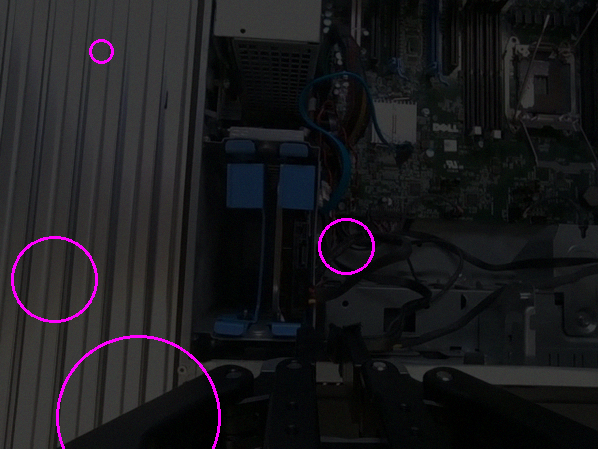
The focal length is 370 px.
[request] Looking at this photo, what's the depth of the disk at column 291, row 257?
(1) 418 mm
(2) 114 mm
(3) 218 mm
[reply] 3
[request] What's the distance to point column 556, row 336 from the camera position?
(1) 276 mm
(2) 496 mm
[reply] 1
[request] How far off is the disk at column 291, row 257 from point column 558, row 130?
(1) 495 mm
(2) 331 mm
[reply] 2
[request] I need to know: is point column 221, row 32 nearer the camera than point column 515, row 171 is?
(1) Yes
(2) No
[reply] 1
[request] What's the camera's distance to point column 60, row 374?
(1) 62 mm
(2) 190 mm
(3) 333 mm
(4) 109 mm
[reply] 3
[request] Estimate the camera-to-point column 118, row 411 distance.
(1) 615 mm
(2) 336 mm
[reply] 2
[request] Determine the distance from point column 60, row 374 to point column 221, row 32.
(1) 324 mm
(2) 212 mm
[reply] 1
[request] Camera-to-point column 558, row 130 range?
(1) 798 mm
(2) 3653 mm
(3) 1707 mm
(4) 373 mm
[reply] 4
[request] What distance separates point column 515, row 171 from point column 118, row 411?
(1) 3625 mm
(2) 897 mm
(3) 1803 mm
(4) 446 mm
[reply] 4
